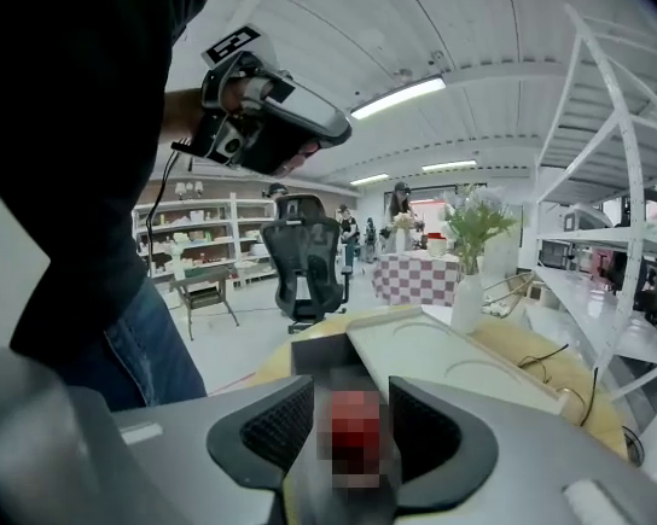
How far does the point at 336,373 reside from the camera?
0.24m

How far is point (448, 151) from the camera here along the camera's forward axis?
10.105 feet

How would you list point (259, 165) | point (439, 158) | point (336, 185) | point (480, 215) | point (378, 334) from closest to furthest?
point (259, 165)
point (378, 334)
point (480, 215)
point (439, 158)
point (336, 185)

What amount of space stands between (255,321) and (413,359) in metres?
2.27

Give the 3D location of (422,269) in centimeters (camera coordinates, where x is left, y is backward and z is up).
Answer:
(-65.4, -117.7, -4.0)

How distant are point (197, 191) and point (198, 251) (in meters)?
1.24

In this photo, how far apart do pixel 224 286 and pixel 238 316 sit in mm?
587

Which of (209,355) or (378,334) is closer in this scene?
(378,334)

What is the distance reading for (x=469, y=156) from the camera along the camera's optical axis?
10.367ft

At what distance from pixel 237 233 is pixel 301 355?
418.2 cm

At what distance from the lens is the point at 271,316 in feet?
7.29

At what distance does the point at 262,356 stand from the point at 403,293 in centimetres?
129.1

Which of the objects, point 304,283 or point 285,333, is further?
point 285,333

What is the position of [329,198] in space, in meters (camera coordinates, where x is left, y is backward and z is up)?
(0.002, -5.598, 1.991)

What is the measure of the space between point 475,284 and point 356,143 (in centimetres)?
412.6

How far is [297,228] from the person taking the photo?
1151 mm

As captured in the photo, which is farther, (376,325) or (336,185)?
(336,185)

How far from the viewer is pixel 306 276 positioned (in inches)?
47.91

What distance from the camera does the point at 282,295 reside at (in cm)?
132.6

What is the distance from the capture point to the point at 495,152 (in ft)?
8.83

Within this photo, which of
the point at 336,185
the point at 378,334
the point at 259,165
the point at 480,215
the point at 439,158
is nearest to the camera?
the point at 259,165

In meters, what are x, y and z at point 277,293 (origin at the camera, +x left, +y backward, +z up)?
(0.393, -1.358, -0.233)

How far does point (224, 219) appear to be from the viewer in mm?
3891
